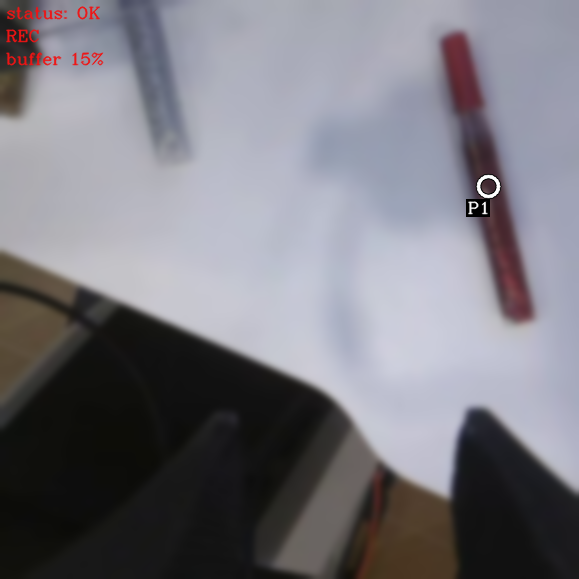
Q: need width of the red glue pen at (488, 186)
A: 15 millimeters
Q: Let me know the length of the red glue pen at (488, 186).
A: 129 millimeters
